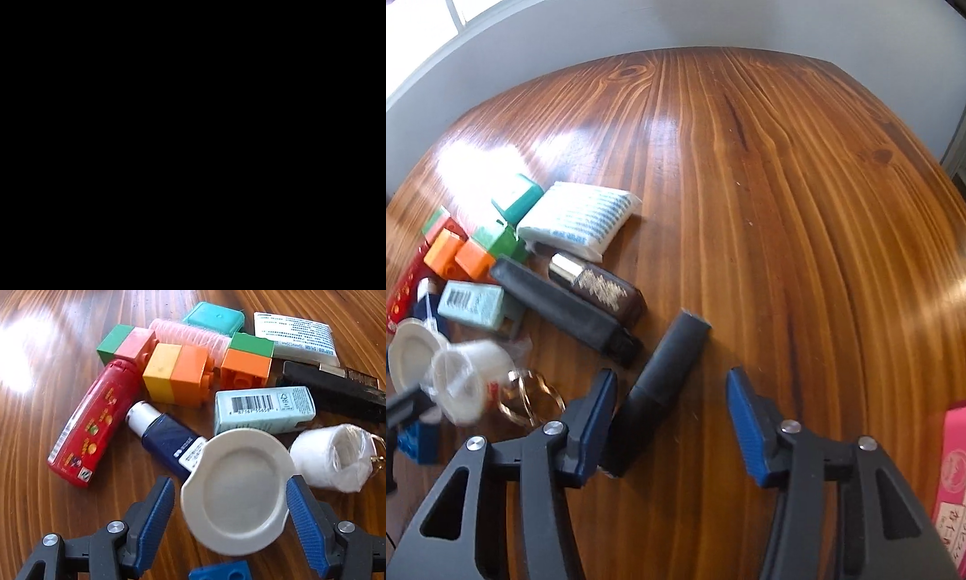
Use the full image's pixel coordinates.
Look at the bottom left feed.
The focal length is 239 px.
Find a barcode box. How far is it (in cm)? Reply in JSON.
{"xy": [263, 409], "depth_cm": 14.5}
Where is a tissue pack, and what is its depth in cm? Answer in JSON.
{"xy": [296, 337], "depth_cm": 18.7}
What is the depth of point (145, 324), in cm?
21.2
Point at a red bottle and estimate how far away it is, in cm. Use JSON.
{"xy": [94, 417], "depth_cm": 13.4}
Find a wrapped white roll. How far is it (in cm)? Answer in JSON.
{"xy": [333, 459], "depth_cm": 11.8}
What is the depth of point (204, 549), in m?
0.125
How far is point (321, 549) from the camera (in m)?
0.069
